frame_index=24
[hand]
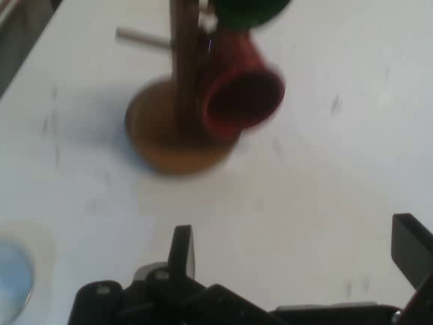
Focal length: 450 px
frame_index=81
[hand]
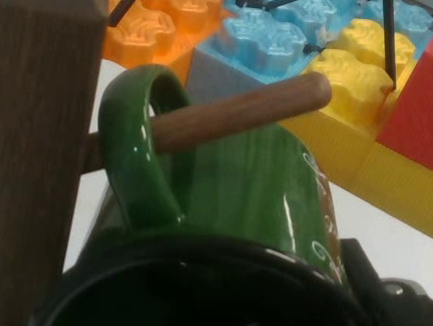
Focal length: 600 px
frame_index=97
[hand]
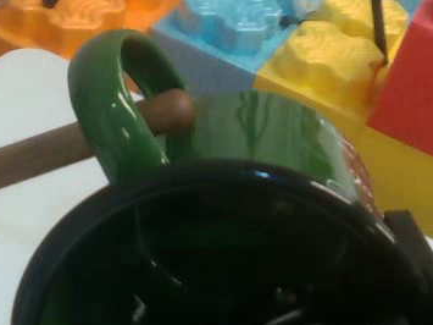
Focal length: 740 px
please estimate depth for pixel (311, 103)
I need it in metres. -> 0.918 m
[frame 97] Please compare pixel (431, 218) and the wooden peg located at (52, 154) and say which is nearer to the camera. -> the wooden peg located at (52, 154)
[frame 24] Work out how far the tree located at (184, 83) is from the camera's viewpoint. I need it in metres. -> 0.512 m
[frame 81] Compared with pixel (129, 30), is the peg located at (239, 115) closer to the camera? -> yes
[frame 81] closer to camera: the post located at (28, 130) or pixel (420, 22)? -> the post located at (28, 130)
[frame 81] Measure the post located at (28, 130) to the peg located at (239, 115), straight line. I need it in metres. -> 0.045 m
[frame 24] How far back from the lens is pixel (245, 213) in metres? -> 0.553 m
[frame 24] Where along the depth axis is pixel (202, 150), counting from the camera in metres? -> 0.586 m
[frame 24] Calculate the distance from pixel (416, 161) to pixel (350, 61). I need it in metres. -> 0.192 m
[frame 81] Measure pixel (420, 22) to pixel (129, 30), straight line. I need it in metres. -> 0.597 m
